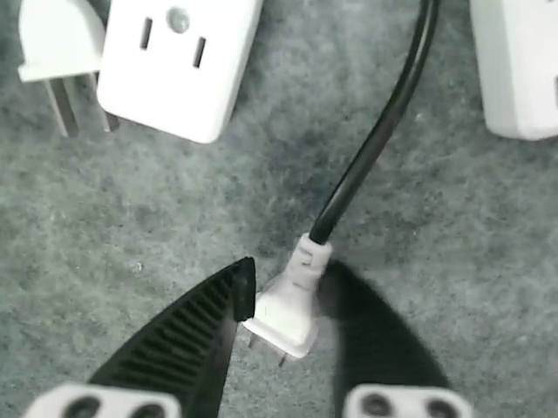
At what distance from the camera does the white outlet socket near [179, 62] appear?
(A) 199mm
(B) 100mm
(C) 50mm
B
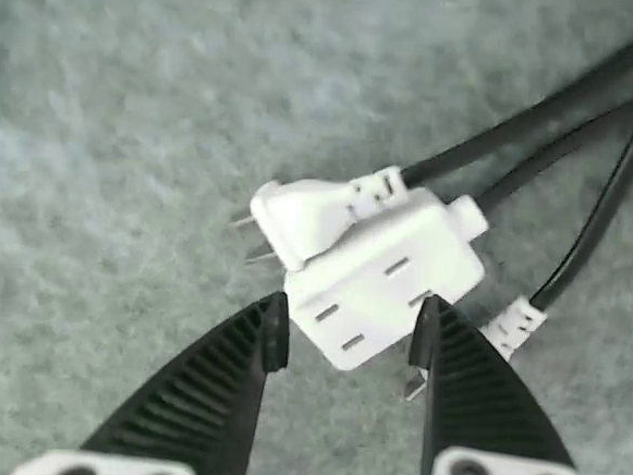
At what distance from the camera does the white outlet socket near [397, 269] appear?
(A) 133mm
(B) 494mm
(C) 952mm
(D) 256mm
A
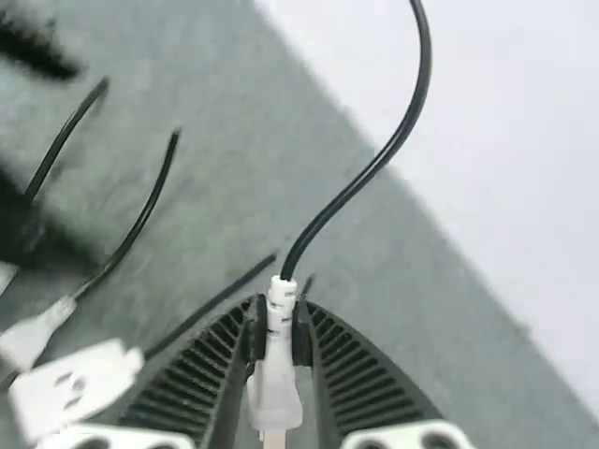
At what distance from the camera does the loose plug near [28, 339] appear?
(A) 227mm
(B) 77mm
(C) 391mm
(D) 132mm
A
